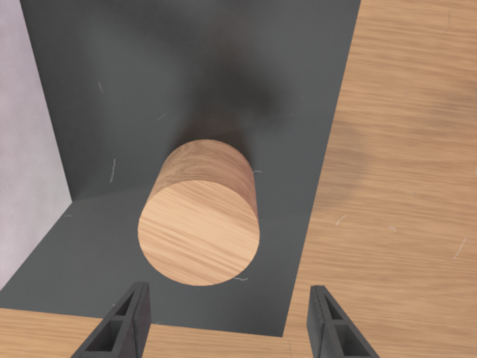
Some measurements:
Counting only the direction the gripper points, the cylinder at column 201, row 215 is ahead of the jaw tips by 5.6 cm.
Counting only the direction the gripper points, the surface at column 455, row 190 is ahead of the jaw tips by 11.4 cm.
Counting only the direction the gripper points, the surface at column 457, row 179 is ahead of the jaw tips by 11.4 cm.
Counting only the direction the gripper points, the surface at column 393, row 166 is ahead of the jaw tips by 11.4 cm.
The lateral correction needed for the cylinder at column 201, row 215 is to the left.
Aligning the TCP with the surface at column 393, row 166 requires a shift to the right.
